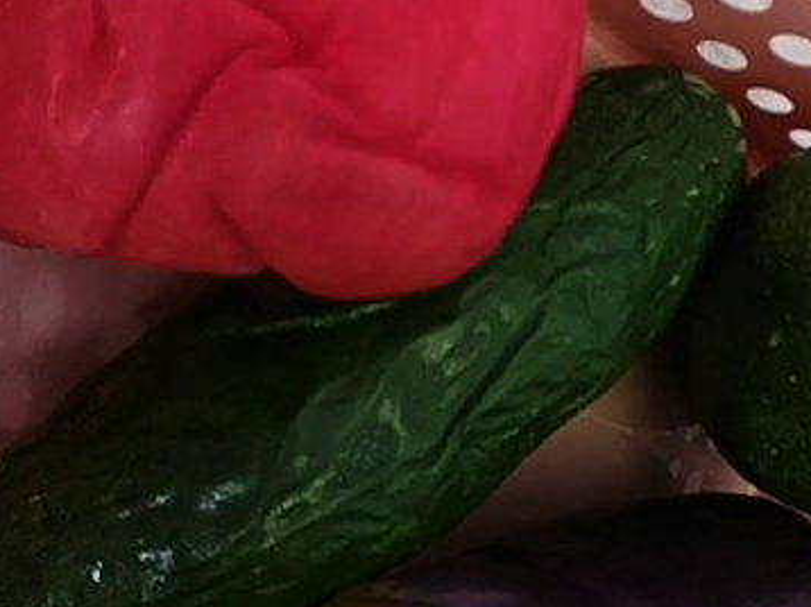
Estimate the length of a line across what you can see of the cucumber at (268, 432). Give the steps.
Physical span ≈ 3.5 cm
Edges: (190, 309), (362, 581)
Span in the image = √((362 − 190)² + (581 − 309)²) = 322 px
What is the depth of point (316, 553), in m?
0.076
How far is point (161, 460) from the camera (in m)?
0.070
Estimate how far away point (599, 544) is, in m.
0.092
